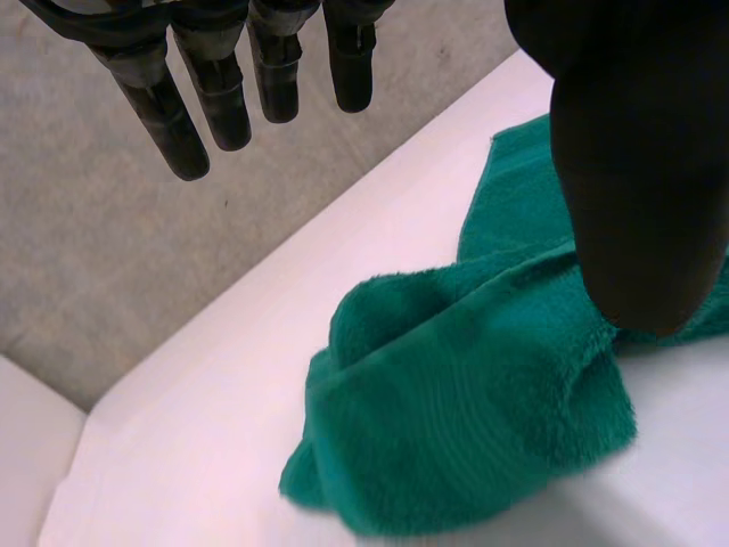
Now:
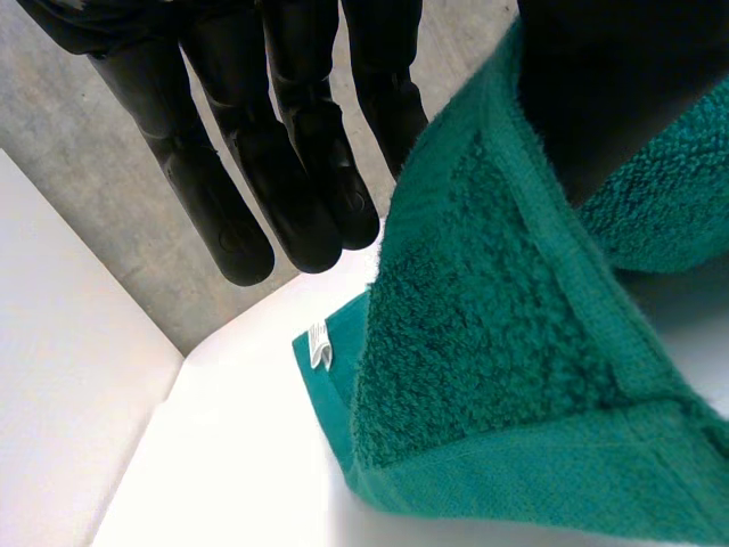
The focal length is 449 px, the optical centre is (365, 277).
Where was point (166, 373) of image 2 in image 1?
[68, 439]
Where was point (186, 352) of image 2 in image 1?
[88, 408]
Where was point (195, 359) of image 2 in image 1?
[101, 416]
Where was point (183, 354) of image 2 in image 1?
[86, 411]
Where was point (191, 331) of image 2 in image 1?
[92, 386]
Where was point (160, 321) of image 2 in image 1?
[55, 383]
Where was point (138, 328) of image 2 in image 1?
[30, 399]
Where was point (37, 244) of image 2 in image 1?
out of view
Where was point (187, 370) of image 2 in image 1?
[89, 433]
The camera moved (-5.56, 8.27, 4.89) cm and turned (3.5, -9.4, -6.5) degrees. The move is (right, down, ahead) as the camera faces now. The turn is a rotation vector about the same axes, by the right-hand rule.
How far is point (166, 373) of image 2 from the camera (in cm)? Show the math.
Same point in image 1: (68, 439)
Lens distortion: small
Corrected for the turn = (68, 439) rotated by (-3.5, 9.4, 6.5) degrees = (143, 426)
Shift in y = 426 - 373 = 53 px
Pixels from centre = 426 - 277 = 149 px
Depth = (focal length × move down - pixels from centre × move ahead) / shift = (449 × 8.27 - 149 × 4.89) / 53 = (3713.23 - 728.61) / 53 = 2984.62 / 53 = 56.3 cm
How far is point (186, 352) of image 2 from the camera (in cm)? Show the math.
Same point in image 1: (88, 408)
Lens distortion: small
Corrected for the turn = (88, 408) rotated by (-3.5, 9.4, 6.5) degrees = (164, 400)
Shift in y = 400 - 352 = 48 px
Pixels from centre = 400 - 277 = 123 px
Depth = (focal length × move down - pixels from centre × move ahead) / shift = (449 × 8.27 - 123 × 4.89) / 48 = (3713.23 - 601.47) / 48 = 3111.76 / 48 = 64.8 cm
